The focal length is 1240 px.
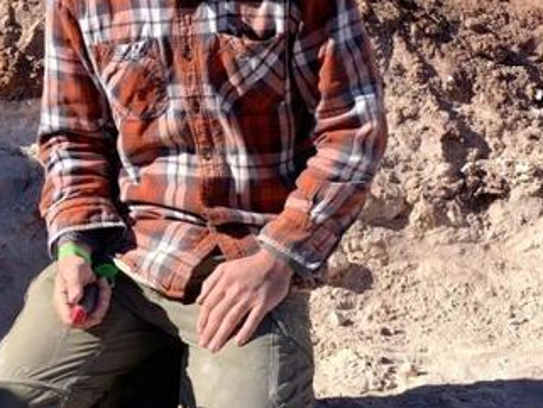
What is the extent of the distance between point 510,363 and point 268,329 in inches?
48.6

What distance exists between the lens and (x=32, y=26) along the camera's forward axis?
4.72 m

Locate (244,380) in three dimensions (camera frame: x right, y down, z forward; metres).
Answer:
(-0.07, 0.42, 2.99)

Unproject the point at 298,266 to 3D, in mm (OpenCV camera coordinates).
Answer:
(63, 150, 3006)

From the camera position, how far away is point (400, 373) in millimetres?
3990

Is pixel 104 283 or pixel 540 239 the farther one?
pixel 540 239

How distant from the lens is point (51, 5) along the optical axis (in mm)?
3233

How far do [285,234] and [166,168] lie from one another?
0.39 m

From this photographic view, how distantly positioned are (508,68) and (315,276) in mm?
2020

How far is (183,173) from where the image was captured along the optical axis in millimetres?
3154

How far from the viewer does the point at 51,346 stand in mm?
3165

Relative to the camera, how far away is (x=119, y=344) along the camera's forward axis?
3217 mm

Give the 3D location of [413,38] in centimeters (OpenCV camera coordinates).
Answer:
(54, -64, 482)

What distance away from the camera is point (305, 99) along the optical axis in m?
3.17

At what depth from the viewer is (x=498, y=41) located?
4919 mm

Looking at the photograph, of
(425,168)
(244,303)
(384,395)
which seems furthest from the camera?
(425,168)

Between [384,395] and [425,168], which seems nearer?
[384,395]

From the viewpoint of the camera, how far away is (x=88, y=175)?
3242mm

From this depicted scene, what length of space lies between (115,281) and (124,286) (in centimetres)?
3

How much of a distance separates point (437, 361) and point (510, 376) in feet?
0.79

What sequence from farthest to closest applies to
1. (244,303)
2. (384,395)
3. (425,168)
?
1. (425,168)
2. (384,395)
3. (244,303)

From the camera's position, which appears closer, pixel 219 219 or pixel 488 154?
pixel 219 219

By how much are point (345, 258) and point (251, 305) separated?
4.73 ft
